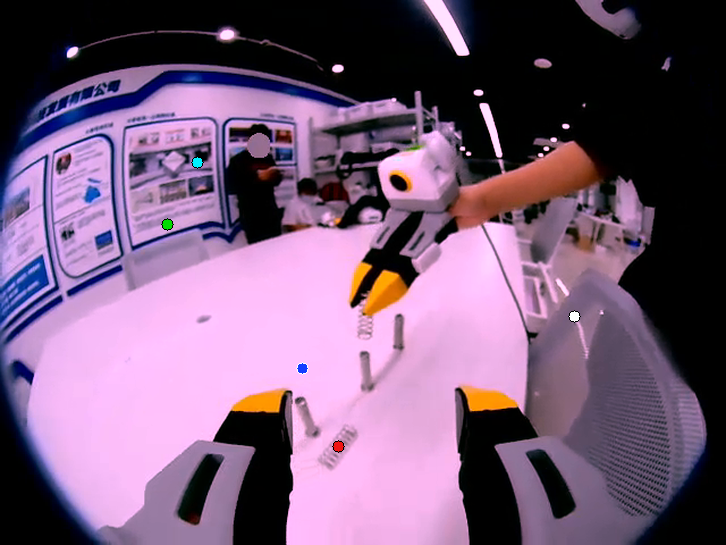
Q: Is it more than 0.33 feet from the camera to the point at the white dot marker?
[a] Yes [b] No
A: [a] Yes
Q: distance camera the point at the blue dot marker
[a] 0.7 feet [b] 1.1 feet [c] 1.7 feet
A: [b] 1.1 feet
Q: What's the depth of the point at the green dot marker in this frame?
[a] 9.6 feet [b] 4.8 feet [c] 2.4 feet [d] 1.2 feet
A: [b] 4.8 feet
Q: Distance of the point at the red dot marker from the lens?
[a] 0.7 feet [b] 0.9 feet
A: [a] 0.7 feet
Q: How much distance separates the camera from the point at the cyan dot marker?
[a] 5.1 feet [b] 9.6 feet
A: [a] 5.1 feet
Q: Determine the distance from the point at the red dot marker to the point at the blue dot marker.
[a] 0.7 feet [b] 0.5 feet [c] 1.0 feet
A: [b] 0.5 feet
